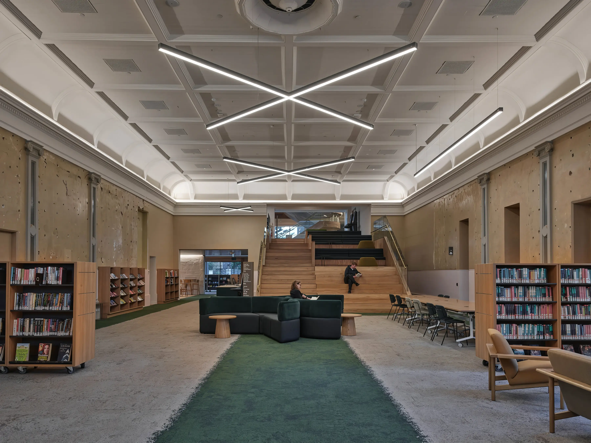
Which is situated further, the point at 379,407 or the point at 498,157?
the point at 498,157

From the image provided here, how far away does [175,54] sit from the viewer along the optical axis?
267 inches

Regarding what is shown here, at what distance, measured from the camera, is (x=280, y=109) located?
1264cm

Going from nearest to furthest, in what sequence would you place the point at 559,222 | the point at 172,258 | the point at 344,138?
1. the point at 559,222
2. the point at 344,138
3. the point at 172,258

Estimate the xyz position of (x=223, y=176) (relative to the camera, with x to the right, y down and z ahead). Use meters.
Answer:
(-3.57, -2.23, 22.00)

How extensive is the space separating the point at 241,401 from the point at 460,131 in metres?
12.1

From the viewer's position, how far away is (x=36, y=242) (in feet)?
34.1

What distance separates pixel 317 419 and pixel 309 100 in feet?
21.4

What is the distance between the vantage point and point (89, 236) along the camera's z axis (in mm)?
13453

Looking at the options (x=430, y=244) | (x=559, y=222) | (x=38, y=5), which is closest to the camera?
(x=38, y=5)

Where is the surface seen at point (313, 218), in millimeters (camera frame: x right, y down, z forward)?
(1340, -186, 32500)

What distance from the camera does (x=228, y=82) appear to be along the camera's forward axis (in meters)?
10.7

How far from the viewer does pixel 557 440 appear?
13.5 feet

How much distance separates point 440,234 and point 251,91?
10486mm

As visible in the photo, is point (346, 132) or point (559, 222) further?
point (346, 132)

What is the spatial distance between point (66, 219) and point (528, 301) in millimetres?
11122

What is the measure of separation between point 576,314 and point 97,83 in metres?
11.0

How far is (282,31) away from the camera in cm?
771

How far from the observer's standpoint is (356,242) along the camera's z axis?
2380cm

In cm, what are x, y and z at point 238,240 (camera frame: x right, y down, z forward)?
(-315, 103, 2438)

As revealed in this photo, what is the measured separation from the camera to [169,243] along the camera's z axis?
23.3 m

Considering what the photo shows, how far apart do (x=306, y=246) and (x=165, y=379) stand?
17626mm

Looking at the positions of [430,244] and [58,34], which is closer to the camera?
[58,34]
